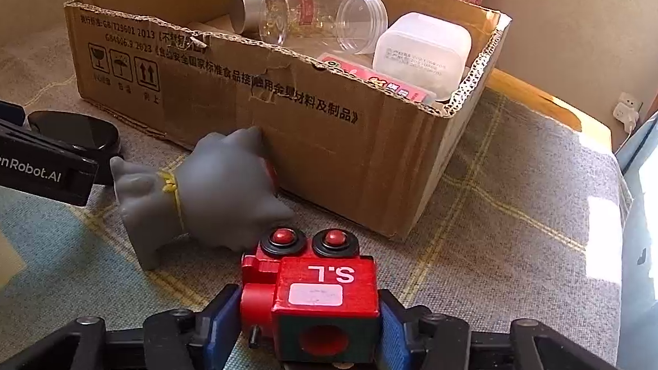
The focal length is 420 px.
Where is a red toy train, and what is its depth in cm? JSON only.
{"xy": [323, 297], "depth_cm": 12.5}
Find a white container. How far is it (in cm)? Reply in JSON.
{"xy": [421, 50], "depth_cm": 26.8}
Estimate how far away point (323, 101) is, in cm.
17.5
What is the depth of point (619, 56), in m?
1.01
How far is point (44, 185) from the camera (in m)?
0.15
